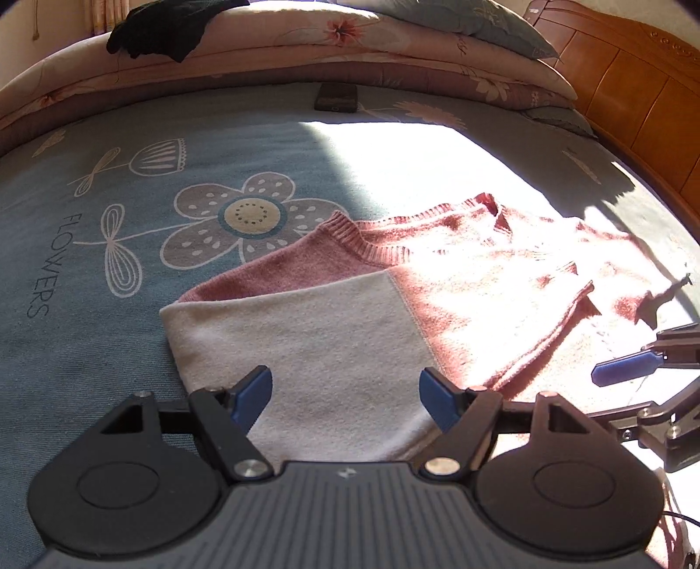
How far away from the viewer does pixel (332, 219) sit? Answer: 11.0 inches.
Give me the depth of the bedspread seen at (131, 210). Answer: 11.0 inches.
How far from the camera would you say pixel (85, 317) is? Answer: 7.7 inches.
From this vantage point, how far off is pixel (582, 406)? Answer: 7.9 inches.
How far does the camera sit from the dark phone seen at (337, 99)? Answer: 21.6 inches.
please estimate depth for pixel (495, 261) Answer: 10.9 inches.
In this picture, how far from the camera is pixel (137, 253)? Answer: 9.6 inches.
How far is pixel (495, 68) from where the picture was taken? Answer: 27.5 inches.
